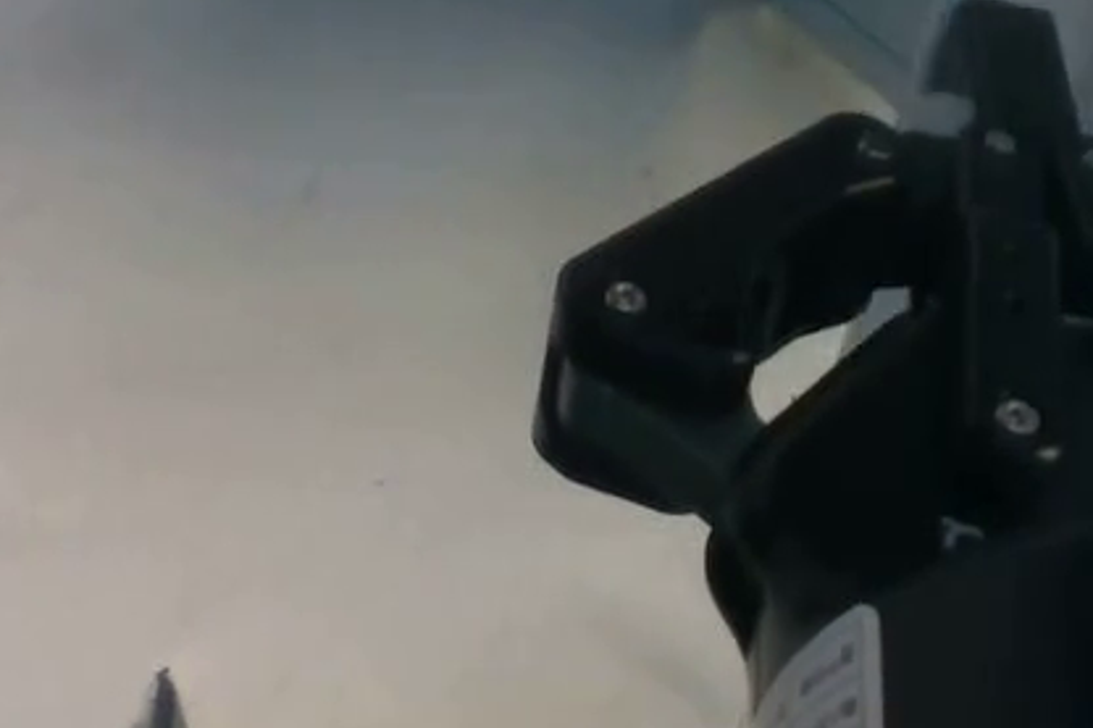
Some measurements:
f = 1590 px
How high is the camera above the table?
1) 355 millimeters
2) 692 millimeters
1
